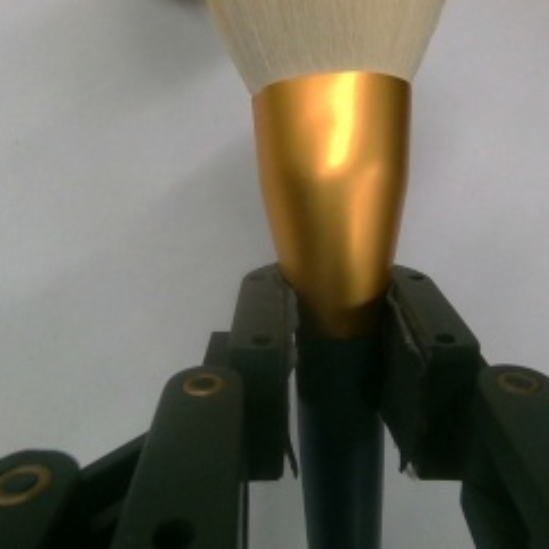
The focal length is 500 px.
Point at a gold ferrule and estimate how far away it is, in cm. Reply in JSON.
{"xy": [330, 117], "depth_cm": 7.0}
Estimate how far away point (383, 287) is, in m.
0.08
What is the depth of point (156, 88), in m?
0.16
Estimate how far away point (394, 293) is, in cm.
8.1
